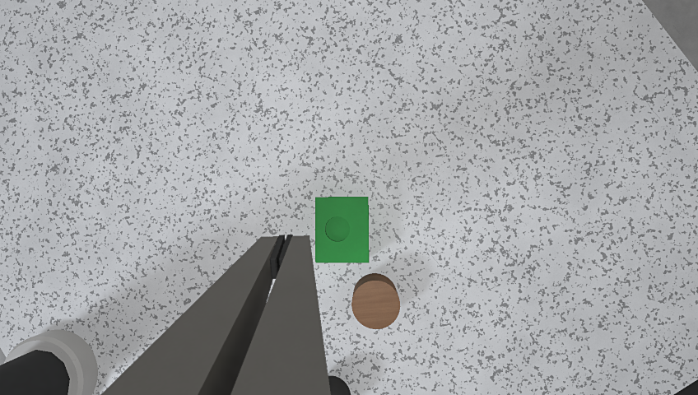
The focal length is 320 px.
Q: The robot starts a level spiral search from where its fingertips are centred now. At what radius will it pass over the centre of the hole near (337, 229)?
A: Around 1 cm
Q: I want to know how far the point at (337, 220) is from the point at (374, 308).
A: Around 9 cm
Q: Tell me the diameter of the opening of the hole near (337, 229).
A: Around 2 cm
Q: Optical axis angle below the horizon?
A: Around 86 deg
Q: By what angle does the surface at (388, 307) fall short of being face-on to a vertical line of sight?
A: Around 0 deg
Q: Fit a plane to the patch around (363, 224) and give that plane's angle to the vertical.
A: Around 90 deg
